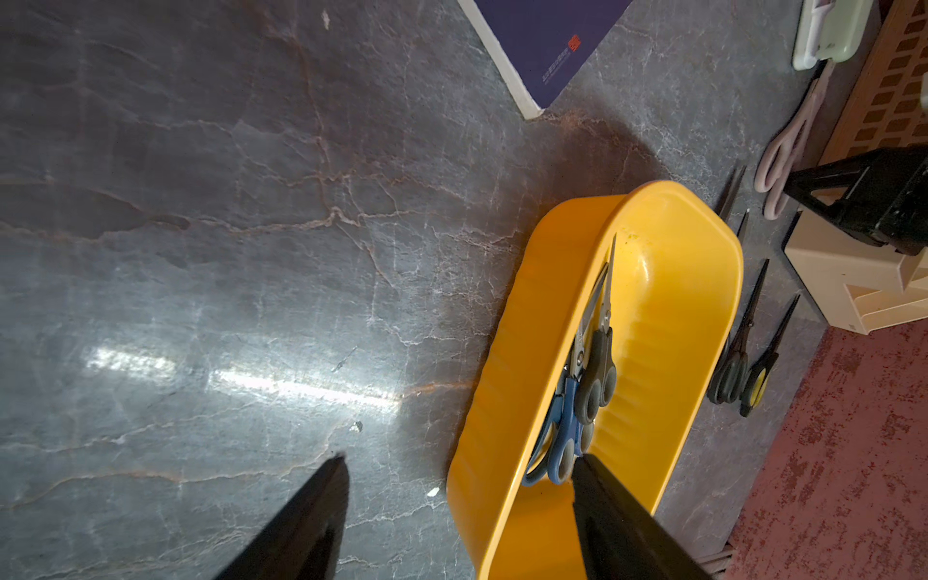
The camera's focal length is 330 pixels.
**Side offset from my fingertips to the dark purple book at [539, 37] in cm? Roughly is fine. Count right as positive.**
+4

**Is the dark purple book at [539, 37] still farther away than 19 centimeters along the line the tool tip is pointing?**
No

**Gripper-frame vertical error to the dark purple book at [539, 37] in cm? Roughly is fine. Use signs: + is down.**
-12

